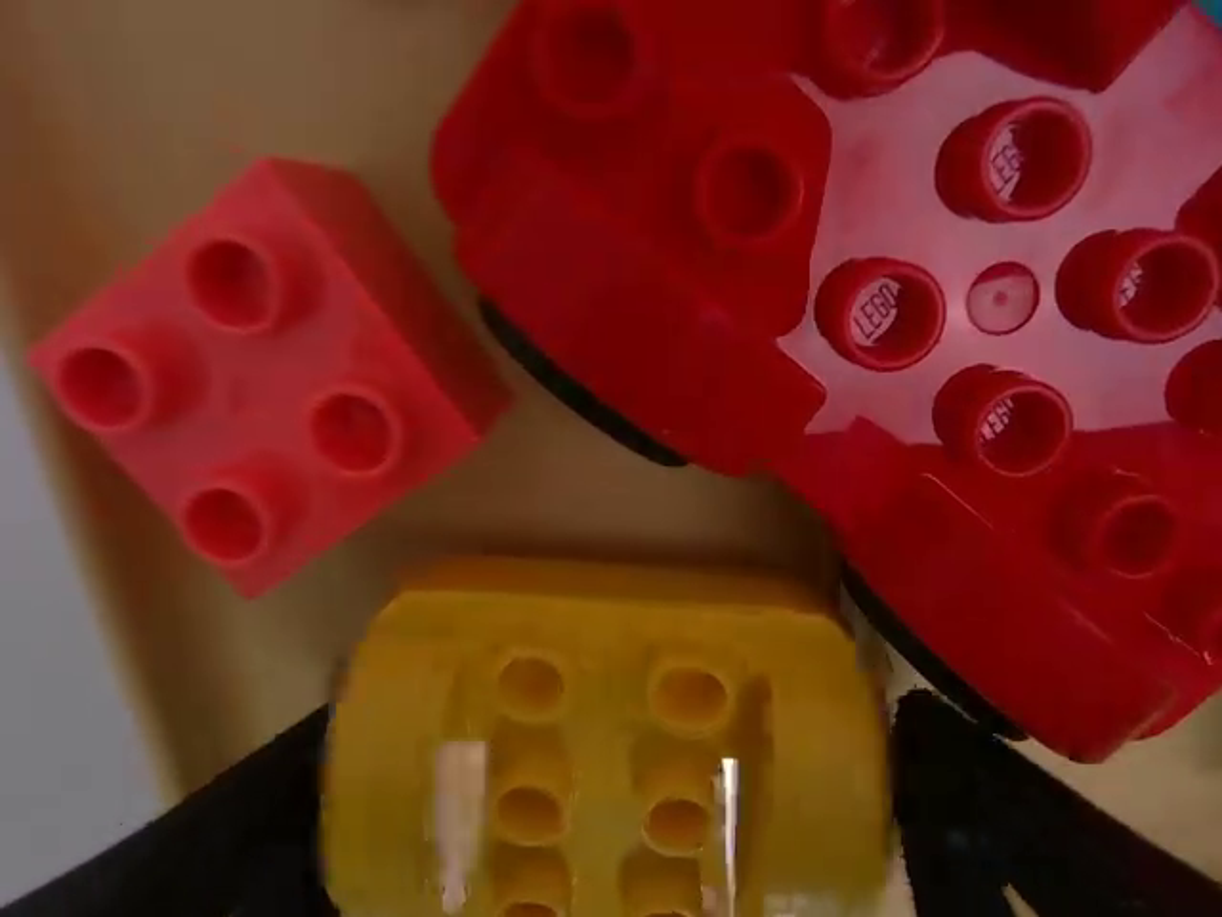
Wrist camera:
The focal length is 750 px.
How far should the jaws open to grab the red two-by-two brick at (266, 371), in centimetres? Answer: 3.7 centimeters
